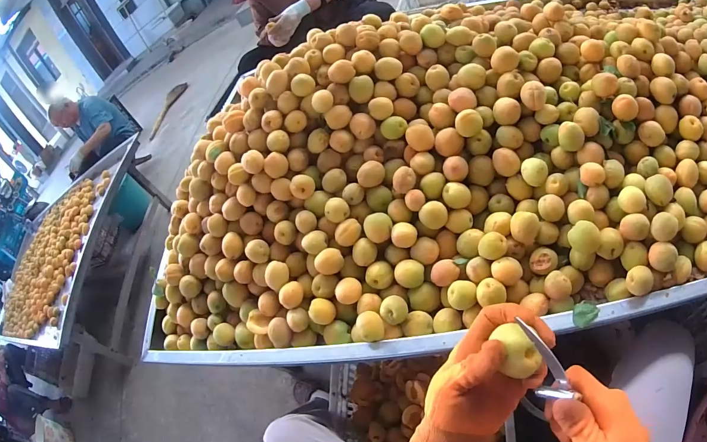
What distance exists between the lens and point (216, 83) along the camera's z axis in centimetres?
238.9

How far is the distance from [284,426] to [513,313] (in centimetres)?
43.0

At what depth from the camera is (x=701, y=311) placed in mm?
490

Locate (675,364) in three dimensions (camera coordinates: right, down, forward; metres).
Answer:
(0.446, 0.210, 0.340)

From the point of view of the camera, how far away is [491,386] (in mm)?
261

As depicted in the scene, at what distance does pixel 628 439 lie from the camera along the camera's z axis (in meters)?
0.165

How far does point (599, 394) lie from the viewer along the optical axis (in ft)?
0.647

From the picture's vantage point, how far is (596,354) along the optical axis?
0.612 metres

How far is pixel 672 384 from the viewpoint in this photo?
1.083 feet

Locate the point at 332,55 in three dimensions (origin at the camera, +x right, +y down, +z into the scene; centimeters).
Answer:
(-5.2, -30.0, 62.6)

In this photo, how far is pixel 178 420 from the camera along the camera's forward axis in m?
1.045

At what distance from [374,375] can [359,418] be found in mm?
106

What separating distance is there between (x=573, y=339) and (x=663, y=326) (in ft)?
0.906

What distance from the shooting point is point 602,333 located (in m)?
0.592

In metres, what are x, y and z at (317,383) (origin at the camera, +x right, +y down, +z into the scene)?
(-0.115, 0.428, 0.916)
